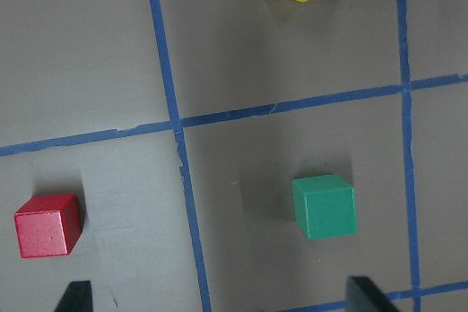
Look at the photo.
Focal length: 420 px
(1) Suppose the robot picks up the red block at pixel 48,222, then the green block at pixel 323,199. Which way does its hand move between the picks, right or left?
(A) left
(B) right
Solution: B
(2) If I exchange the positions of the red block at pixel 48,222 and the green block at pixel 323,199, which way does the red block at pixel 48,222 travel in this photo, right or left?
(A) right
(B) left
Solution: A
